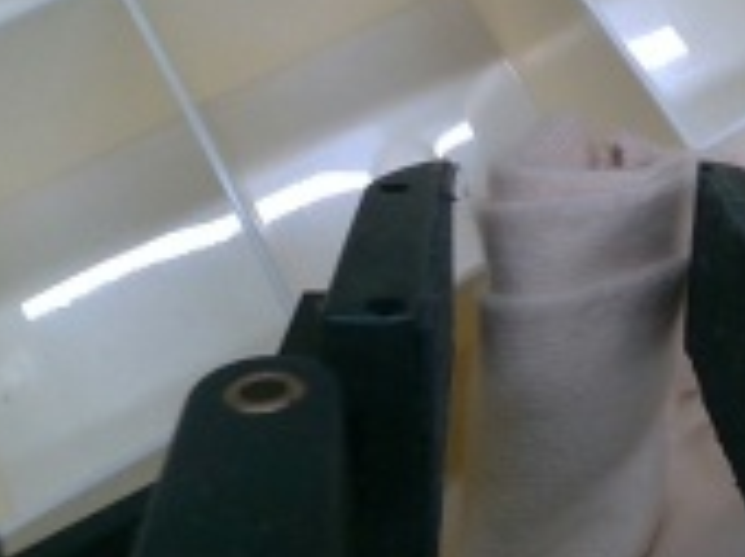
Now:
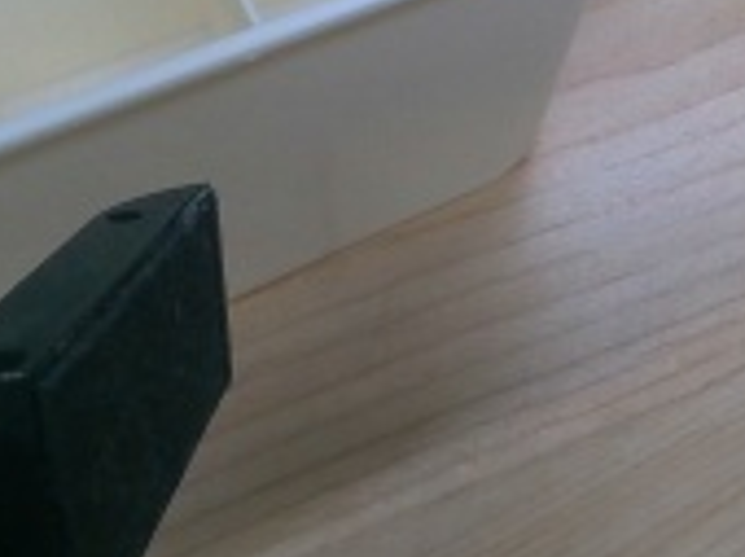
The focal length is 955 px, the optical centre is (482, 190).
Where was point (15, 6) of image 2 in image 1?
out of view
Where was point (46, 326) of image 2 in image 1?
on the gripper
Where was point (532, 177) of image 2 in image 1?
out of view
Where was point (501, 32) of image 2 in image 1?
out of view
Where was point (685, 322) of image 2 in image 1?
out of view
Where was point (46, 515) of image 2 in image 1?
on the gripper
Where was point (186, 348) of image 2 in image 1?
on the gripper
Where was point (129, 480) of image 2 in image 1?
on the gripper
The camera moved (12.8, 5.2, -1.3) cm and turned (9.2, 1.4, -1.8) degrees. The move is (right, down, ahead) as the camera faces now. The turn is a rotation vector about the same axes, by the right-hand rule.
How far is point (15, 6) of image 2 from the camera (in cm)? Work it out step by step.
In image 1: out of view, so can't triangulate
Depth ≈ 17.0 cm
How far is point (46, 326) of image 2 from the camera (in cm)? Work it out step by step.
In image 1: it moves with the camera, so can't triangulate
Depth ≈ 6.8 cm
